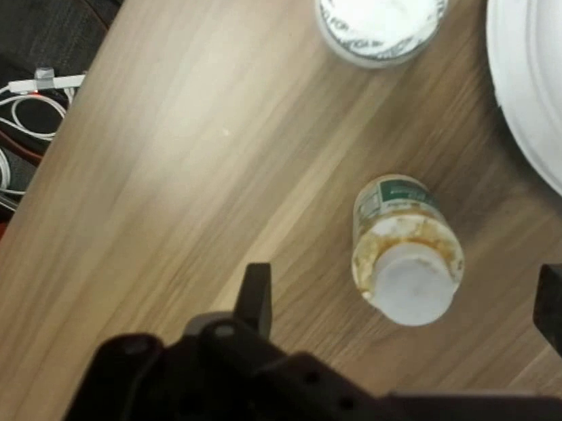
Of the spot at (419, 308) and the spot at (51, 115), the lower depth value goes to the spot at (419, 308).
The distance between the lens and the spot at (20, 102) is 55in.
Of the spot at (303, 74) and the green-labelled bottle at (408, 250), the camera is farther from the spot at (303, 74).
Looking at the spot at (28, 121) and the spot at (172, 373), what sits nearer the lens is the spot at (172, 373).
The camera sees the spot at (190, 220) at a depth of 11in.
